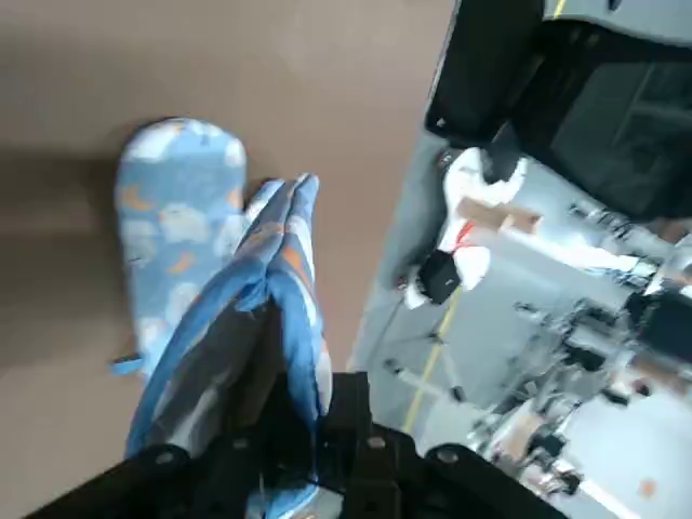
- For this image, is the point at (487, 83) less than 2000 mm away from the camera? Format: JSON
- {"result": true}
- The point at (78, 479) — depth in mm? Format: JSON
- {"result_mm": 432}
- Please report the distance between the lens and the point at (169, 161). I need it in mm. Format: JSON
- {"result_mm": 331}
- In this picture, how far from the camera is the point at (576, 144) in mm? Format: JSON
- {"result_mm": 1186}
